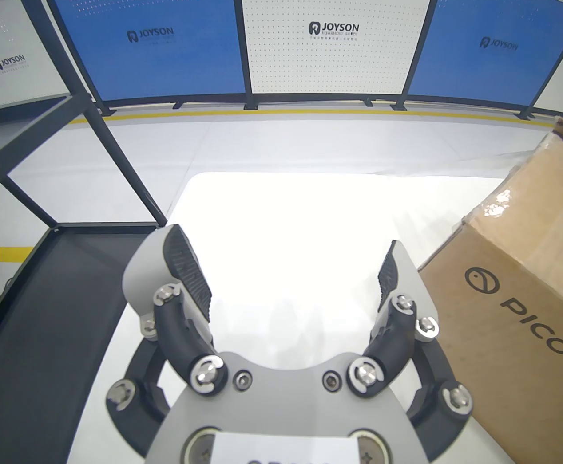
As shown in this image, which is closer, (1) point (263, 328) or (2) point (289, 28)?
(1) point (263, 328)

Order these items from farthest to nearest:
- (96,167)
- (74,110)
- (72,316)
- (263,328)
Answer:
1. (96,167)
2. (72,316)
3. (74,110)
4. (263,328)

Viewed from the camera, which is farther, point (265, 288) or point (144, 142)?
point (144, 142)

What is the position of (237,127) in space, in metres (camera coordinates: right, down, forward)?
(-0.381, -0.899, 1.817)

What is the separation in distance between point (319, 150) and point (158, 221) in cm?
130.7

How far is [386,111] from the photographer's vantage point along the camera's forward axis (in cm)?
200.5

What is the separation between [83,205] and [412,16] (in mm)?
2706

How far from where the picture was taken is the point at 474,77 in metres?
1.776

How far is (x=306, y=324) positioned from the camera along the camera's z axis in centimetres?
23.8

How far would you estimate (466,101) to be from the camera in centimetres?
196.1

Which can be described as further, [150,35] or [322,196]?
[150,35]

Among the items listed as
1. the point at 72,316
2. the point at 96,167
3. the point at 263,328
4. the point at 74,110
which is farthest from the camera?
the point at 96,167

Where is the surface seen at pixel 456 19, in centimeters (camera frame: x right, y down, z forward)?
(141.4, -173.1, 144.3)

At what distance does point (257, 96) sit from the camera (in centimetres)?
198.6

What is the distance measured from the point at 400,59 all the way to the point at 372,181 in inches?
83.92

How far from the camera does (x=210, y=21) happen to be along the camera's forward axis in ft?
5.090

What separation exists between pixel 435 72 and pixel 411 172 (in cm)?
125.4

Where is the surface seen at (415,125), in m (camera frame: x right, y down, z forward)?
(1.209, -0.966, 1.826)

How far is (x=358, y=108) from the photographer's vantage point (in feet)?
6.762

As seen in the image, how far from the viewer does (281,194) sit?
0.373 m

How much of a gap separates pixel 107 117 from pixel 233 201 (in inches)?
101.15

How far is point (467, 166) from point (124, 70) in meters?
2.921

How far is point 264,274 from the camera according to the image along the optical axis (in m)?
0.279
